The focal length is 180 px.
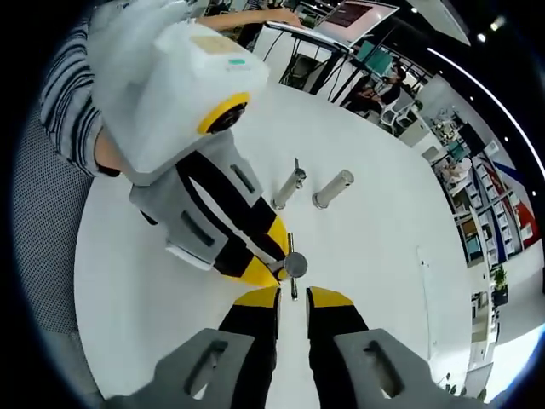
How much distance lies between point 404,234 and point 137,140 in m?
0.411

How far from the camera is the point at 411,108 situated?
2.383 meters

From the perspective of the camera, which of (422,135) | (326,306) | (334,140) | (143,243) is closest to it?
(326,306)

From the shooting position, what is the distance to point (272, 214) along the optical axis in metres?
0.144

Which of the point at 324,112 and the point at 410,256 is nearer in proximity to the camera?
the point at 410,256

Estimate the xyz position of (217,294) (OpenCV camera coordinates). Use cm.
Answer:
(-6.2, 8.1, 14.8)

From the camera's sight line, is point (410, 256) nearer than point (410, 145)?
Yes

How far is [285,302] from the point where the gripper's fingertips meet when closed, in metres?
0.057

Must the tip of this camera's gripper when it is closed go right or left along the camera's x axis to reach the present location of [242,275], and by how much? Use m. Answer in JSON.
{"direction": "left", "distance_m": 0.031}

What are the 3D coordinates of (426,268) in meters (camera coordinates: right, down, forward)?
(0.329, 0.139, 0.300)

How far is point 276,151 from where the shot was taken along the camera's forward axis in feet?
0.862

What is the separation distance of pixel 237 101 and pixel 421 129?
11.505 feet

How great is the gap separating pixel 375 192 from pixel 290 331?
29.4 centimetres

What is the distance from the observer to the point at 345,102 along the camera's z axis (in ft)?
6.062

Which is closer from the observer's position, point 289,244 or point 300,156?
point 289,244

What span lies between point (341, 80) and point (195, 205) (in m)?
2.014

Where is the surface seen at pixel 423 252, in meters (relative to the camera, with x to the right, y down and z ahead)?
(0.330, 0.105, 0.320)

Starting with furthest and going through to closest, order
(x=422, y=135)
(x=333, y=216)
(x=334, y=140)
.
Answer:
1. (x=422, y=135)
2. (x=334, y=140)
3. (x=333, y=216)

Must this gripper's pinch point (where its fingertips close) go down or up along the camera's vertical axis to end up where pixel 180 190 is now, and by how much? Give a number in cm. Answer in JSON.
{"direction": "up", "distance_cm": 7.2}

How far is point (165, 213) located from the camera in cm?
8.0

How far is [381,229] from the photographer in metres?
0.282

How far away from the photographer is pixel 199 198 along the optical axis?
4.00 inches

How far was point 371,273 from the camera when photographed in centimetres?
23.0

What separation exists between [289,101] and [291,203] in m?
0.266

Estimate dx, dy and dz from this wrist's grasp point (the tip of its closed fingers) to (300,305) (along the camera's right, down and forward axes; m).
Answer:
(0.014, 0.043, 0.048)

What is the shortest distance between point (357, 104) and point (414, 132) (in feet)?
4.971

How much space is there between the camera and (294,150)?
280mm
